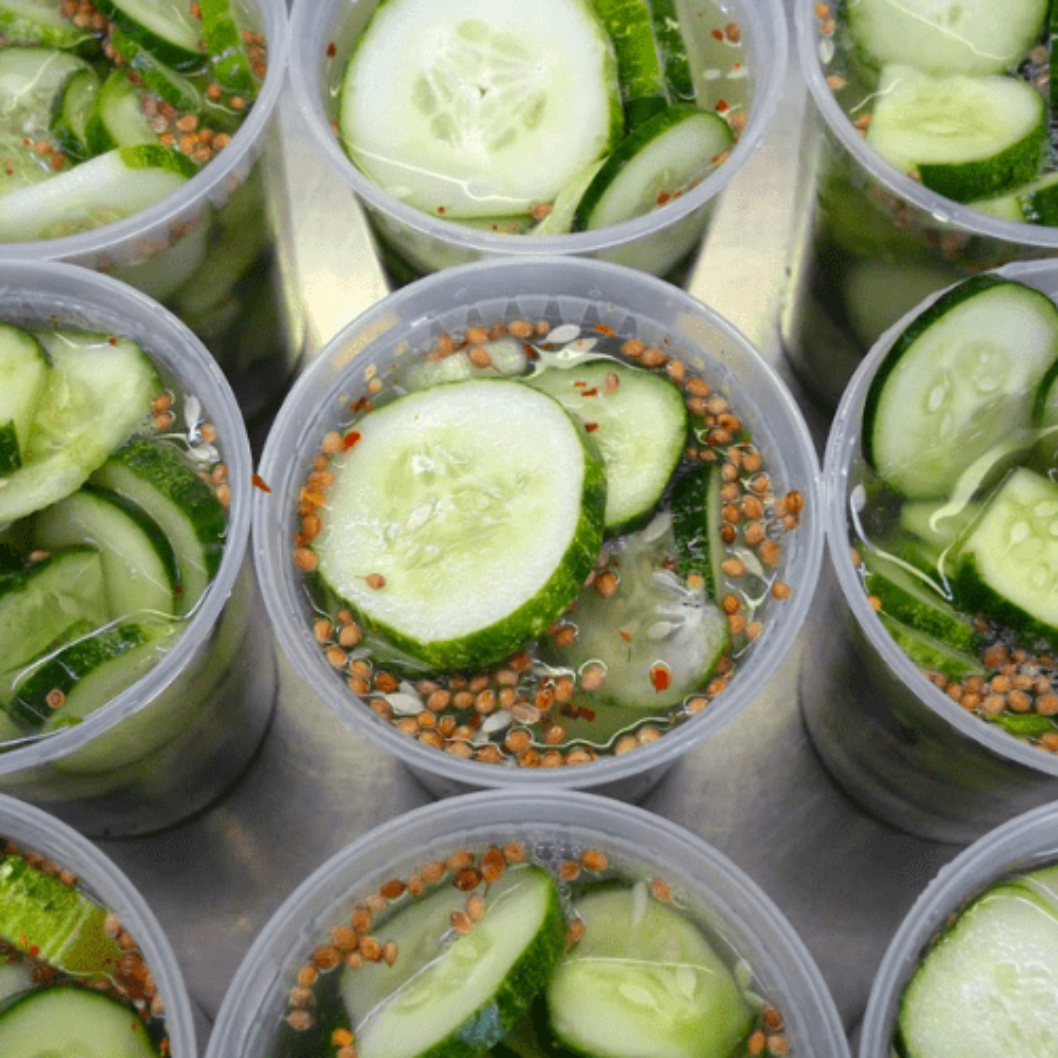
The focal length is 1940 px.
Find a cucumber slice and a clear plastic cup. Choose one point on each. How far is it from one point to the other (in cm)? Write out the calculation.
Cucumber slice: pixel (464, 519), depth ≈ 38.6 cm
Clear plastic cup: pixel (568, 305), depth ≈ 41.9 cm
Offset in the image plane ≈ 5.1 cm
Depth offset = 41.9 − 38.6 = 3.3 cm
Straight-line distance = √(offset in the image plane² + depth offset²) = √(5.1² + 3.3²) = 6.1 cm
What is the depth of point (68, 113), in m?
0.440
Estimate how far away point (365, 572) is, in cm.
38.8
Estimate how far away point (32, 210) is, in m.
0.414
